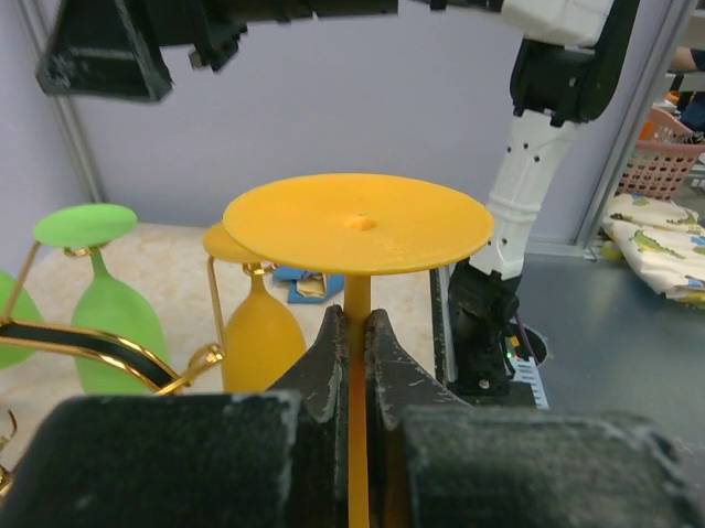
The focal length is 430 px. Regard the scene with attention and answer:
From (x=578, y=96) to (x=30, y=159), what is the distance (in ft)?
2.869

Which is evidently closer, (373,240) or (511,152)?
(373,240)

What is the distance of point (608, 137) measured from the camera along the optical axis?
75.1cm

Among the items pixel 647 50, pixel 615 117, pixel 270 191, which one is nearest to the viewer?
pixel 270 191

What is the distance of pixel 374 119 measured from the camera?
2.554 feet

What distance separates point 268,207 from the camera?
0.131 metres

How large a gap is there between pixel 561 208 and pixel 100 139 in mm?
925

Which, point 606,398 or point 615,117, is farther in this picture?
point 615,117

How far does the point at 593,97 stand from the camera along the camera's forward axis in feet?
1.385

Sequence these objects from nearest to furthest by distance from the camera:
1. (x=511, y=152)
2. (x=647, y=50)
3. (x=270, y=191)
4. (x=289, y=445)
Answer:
(x=289, y=445), (x=270, y=191), (x=511, y=152), (x=647, y=50)

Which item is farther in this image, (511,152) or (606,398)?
(606,398)

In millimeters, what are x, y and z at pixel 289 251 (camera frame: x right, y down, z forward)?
(-15, -3, 105)

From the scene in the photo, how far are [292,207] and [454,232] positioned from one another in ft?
0.160

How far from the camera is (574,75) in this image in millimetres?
417

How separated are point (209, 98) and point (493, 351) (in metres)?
0.657

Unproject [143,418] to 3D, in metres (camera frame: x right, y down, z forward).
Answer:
(-0.016, 0.012, 0.034)

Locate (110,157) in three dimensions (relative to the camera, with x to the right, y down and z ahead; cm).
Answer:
(-49.4, -21.9, 88.1)

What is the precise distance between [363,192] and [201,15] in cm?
16.7

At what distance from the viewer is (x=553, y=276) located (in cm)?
78.8

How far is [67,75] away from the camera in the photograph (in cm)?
23.7

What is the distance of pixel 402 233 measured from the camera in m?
0.116

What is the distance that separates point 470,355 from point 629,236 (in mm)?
451

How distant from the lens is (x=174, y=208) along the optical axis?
0.935 m
